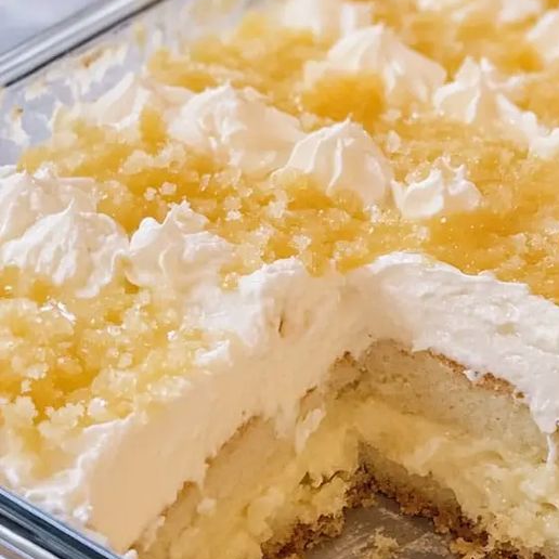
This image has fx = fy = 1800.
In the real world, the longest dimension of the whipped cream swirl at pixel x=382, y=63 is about 27 mm.
